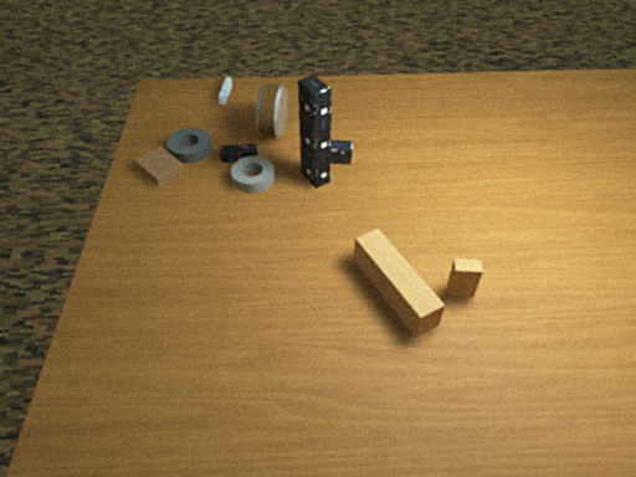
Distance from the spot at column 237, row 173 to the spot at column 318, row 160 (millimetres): 127 millimetres
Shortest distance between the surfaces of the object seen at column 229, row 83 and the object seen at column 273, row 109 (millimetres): 92 millimetres
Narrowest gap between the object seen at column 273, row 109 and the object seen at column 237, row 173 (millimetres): 48 millimetres
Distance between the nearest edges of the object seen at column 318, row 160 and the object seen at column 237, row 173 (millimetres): 42 millimetres
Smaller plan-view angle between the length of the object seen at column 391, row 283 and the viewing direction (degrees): 29°
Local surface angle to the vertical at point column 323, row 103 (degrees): 0°
